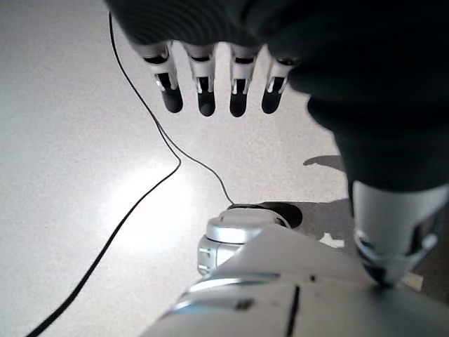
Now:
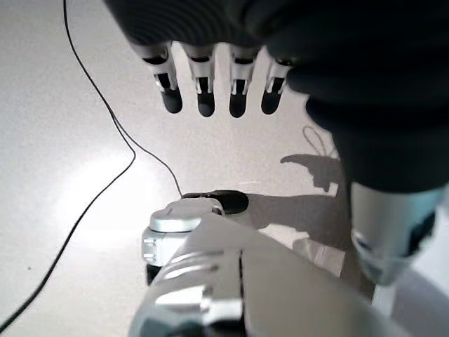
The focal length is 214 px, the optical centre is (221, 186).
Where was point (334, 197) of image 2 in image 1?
hidden
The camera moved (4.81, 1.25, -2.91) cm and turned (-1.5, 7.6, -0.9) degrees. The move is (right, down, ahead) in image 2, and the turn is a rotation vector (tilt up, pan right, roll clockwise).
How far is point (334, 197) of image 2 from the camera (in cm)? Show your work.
Same point in image 1: hidden, so can't triangulate
Depth by eye ≈ 55.4 cm
